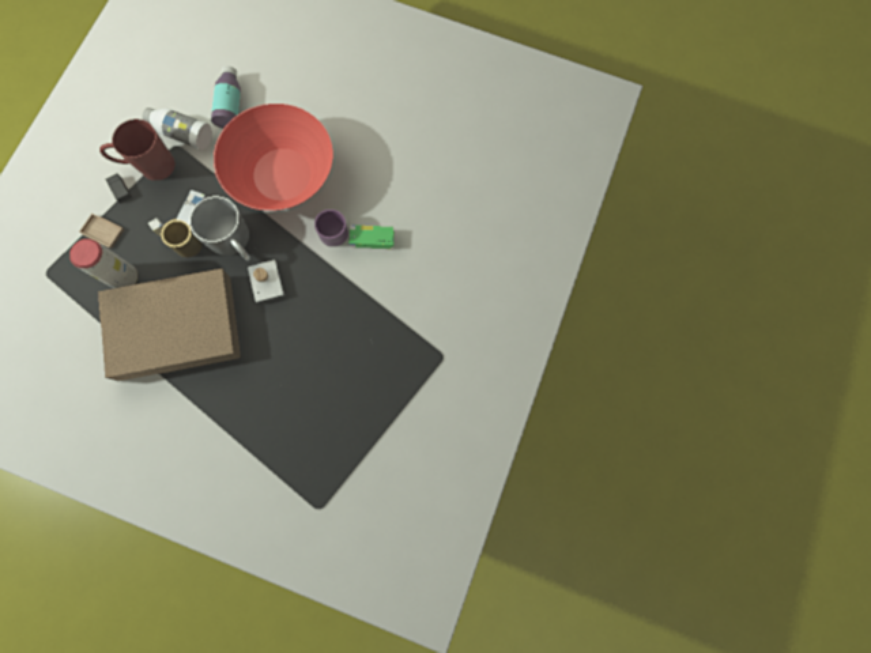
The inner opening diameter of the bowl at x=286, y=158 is 216 millimeters.
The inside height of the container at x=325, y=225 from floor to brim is 43 millimeters.
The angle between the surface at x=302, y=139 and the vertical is 40 degrees.
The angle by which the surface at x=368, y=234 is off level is 0 degrees.
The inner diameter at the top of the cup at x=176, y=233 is 48 millimeters.
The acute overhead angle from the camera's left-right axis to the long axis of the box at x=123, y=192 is 59 degrees.
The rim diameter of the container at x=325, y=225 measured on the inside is 53 millimeters.
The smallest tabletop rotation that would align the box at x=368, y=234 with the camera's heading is 87 degrees.
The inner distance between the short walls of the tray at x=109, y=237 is 64 millimeters.
